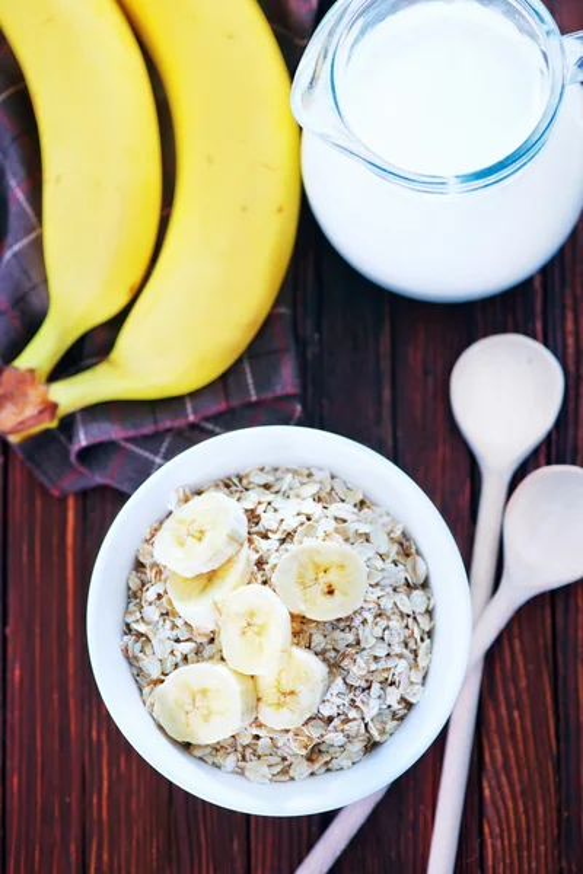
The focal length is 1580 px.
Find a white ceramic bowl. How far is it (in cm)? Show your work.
Location: (376, 491)
Edges: (277, 427), (283, 815)
Apparent size = √((283 − 277)² + (815 − 427)²) = 388 px
Physical size ≈ 14.0 cm
Depth = focal length × physical size ÷ apparent size = 1580 × 14.0 ÷ 388 = 57.0 cm
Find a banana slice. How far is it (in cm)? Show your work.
Location: (204, 702)
Edges: (155, 708), (255, 698)
Apparent size = √((255 − 155)² + (708 − 698)²) = 100 px
Physical size ≈ 3.5 cm
Depth = focal length × physical size ÷ apparent size = 1580 × 3.5 ÷ 100 = 55.3 cm
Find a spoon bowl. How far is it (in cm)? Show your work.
Location: (506, 398)
Edges: (496, 468), (515, 334)
Apparent size = √((515 − 496)² + (468 − 334)²) = 135 px
Physical size ≈ 5.4 cm
Depth = focal length × physical size ÷ apparent size = 1580 × 5.4 ÷ 135 = 63.2 cm
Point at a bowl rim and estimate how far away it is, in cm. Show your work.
Location: (276, 790)
Edges: (249, 428), (305, 813)
Apparent size = √((305 − 249)² + (813 − 428)²) = 389 px
Physical size ≈ 13.7 cm
Depth = focal length × physical size ÷ apparent size = 1580 × 13.7 ÷ 389 = 55.6 cm
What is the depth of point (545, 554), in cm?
61.1
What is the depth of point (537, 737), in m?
0.631
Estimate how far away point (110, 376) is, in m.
0.607
